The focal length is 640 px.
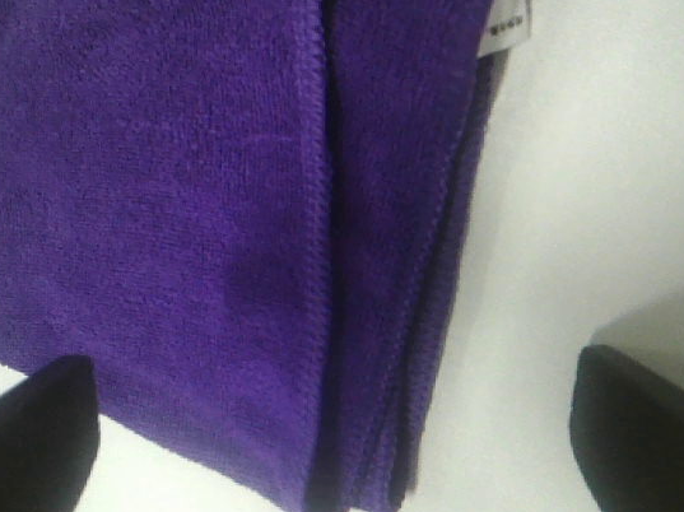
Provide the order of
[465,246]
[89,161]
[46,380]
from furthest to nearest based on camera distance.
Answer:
1. [89,161]
2. [465,246]
3. [46,380]

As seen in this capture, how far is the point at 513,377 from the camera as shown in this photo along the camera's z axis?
131 mm

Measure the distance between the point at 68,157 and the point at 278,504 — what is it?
9.9 centimetres

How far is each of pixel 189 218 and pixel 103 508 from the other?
117 mm

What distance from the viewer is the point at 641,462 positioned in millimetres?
101

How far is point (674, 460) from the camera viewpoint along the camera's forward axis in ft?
0.305

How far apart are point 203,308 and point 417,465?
6.1 cm

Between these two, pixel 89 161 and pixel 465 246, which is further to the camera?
pixel 89 161

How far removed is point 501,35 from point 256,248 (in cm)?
6.6

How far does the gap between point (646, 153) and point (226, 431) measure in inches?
4.45

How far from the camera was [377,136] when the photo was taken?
0.121m

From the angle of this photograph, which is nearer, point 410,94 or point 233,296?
point 410,94

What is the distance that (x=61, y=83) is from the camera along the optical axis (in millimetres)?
150

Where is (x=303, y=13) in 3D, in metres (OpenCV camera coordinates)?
(-0.007, -0.045, 0.116)

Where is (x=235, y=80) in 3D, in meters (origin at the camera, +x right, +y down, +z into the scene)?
(-0.022, -0.036, 0.129)

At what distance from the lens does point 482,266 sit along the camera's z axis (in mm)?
127

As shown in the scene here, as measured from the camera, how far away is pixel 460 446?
141 millimetres

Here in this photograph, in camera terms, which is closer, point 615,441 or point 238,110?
point 615,441

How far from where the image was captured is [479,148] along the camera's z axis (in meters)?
0.119

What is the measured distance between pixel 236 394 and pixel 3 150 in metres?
0.088

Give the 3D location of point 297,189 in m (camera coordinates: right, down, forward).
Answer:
(-0.009, -0.014, 0.129)

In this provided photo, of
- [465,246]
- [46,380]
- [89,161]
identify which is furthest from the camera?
[89,161]

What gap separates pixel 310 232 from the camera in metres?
0.130
